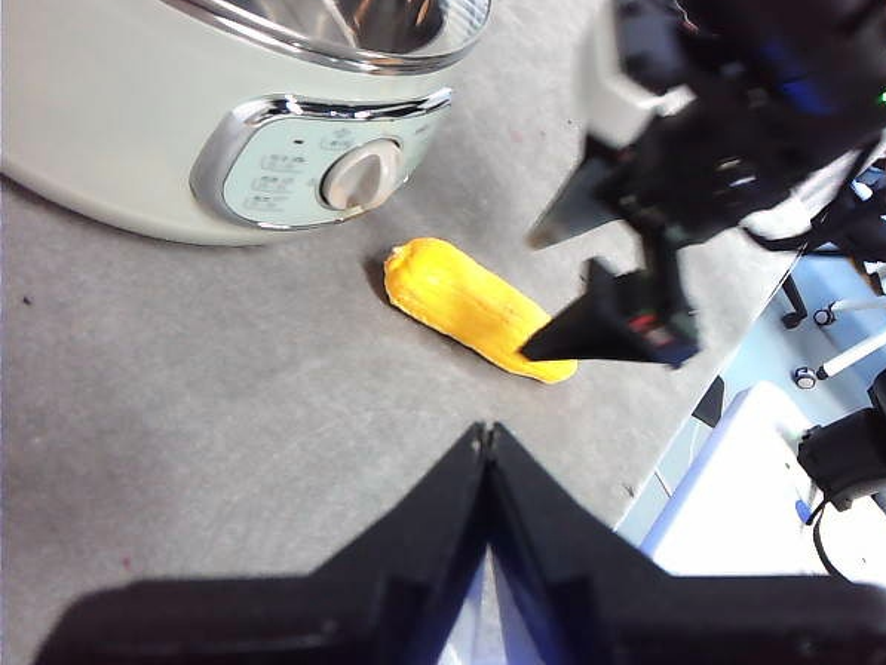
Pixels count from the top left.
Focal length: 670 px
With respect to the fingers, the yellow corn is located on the left.
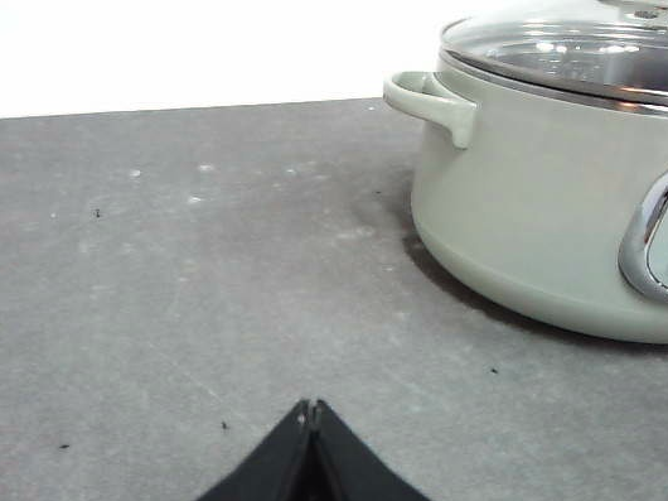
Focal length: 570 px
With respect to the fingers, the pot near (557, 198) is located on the right.
